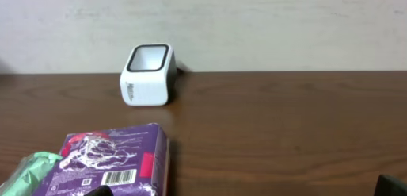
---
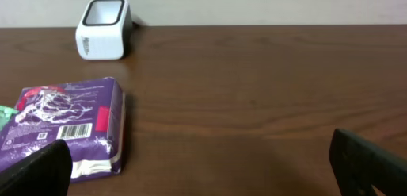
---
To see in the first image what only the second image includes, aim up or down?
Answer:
down
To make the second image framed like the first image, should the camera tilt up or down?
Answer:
up
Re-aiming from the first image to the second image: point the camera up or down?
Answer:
down
